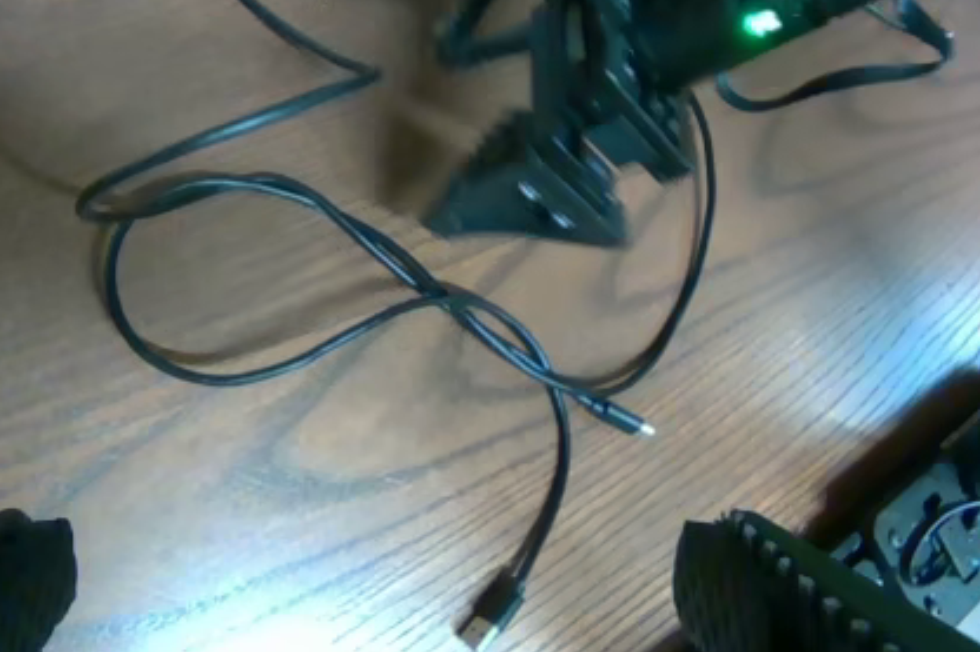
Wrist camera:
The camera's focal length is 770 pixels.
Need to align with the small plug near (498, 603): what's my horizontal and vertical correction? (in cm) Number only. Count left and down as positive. [-5.1, 19.8]
